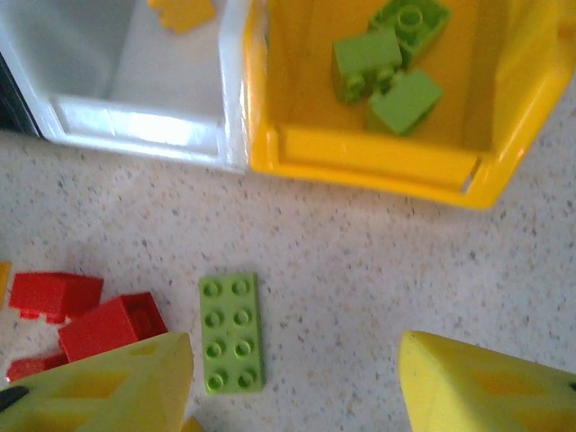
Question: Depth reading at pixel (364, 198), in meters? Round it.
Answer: 0.20 m

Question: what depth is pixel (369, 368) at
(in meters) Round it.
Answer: 0.19 m

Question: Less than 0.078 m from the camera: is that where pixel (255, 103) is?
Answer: no

